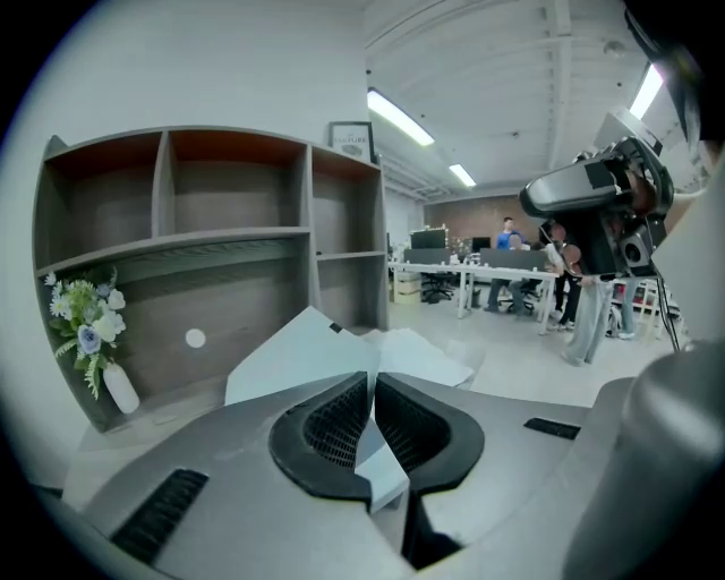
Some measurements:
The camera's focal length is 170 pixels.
- Checking: how far is pixel <438, 368> from my camera right now?
- around 0.37 m
- From this vantage point, how far off is pixel <389, 196>?
- around 4.20 m
- Depth of pixel <307, 286> from the viewer?
- around 0.42 m
